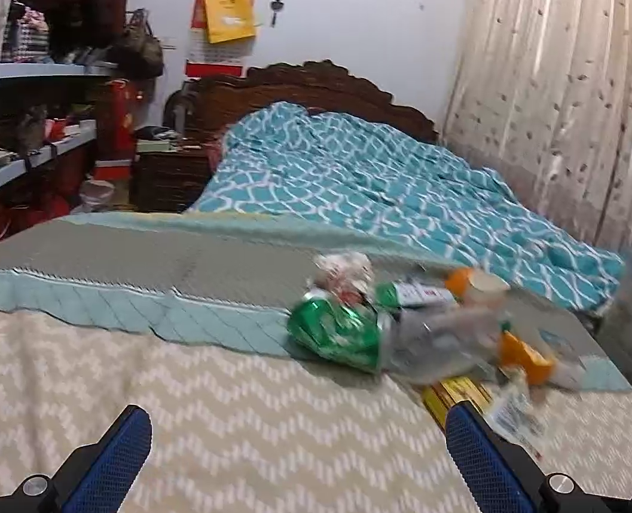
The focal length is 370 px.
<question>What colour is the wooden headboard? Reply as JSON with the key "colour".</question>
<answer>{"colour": "brown"}</answer>
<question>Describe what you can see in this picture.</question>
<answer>A small heap of mixed litter lies on a patterned cover in front of your gripper, with a bed, shelves and a curtain in the room behind.</answer>
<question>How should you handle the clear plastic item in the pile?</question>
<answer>Grip it gently to avoid crushing it.</answer>
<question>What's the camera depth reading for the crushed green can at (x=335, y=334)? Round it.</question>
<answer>0.36 metres</answer>
